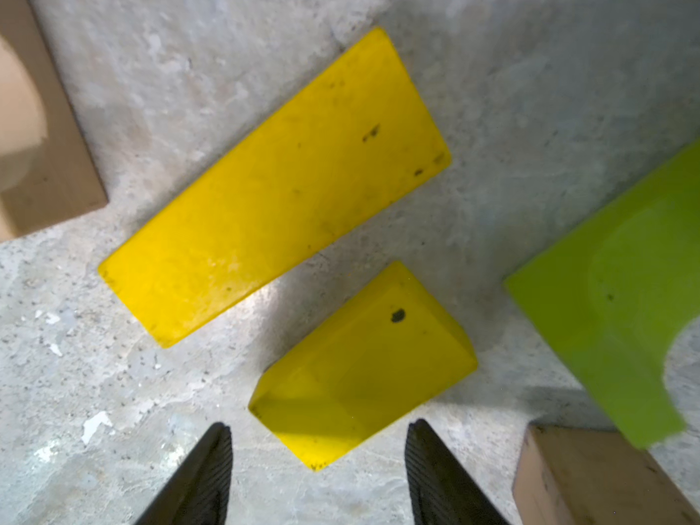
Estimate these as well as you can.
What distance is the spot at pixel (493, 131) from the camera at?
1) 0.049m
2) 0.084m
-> 2)
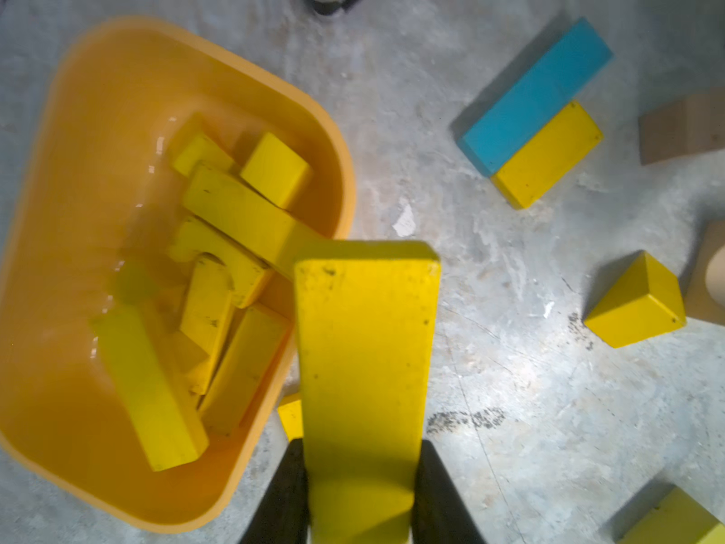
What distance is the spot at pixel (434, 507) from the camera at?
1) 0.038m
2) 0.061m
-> 2)
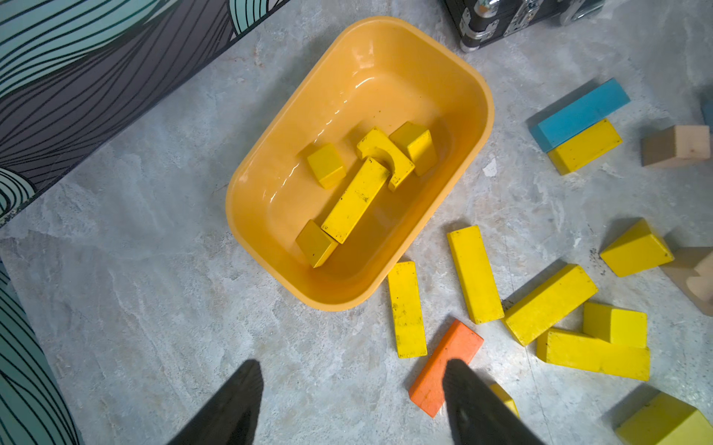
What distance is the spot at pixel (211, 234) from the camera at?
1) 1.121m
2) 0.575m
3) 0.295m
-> 3)
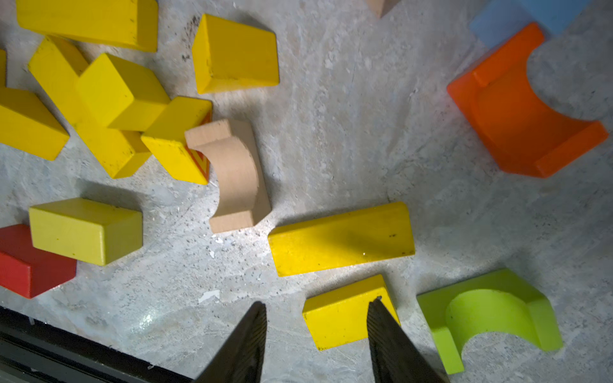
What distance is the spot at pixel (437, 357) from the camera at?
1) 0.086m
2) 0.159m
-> 2)
